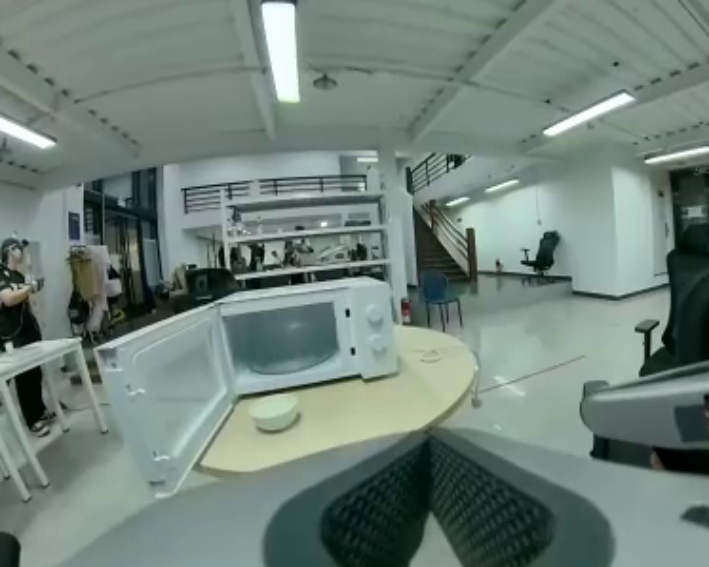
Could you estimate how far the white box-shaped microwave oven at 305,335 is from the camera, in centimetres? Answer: Roughly 78.5 cm.
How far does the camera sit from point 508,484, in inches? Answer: Roughly 2.3 in.
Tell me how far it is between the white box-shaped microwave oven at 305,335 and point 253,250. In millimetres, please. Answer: Roughly 3301 mm.
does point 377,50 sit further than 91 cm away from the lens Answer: Yes.
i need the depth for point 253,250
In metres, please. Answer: Roughly 3.813 m.
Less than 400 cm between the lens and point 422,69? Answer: Yes.
